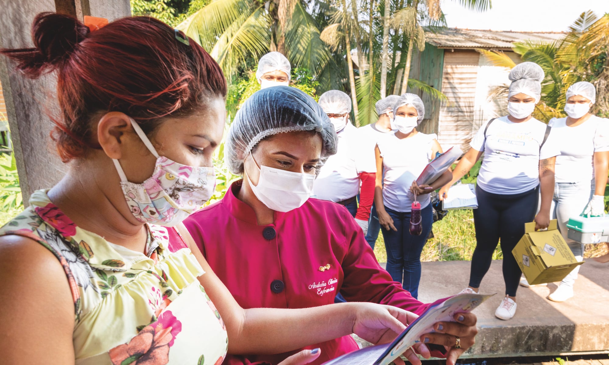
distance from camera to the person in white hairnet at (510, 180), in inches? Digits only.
109.9

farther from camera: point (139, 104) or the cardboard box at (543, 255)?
cardboard box at (543, 255)

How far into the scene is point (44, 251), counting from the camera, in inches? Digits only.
41.0

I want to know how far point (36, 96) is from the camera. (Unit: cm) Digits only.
158.3

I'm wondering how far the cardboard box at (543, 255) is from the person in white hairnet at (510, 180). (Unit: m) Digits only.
0.469

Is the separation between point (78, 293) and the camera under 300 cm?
yes

